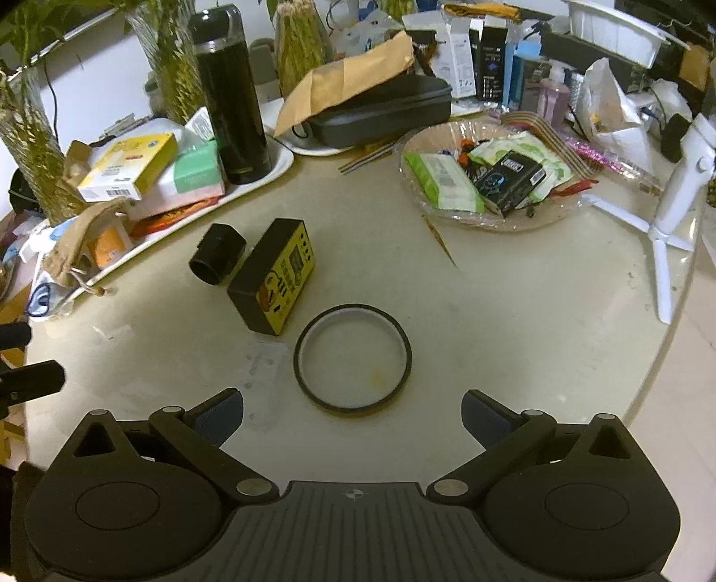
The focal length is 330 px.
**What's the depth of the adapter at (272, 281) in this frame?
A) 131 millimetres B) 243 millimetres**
B

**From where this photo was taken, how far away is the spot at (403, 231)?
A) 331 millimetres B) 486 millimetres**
A

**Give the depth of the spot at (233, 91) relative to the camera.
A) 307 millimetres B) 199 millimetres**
A

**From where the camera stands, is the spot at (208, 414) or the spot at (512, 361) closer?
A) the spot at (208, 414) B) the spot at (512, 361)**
A

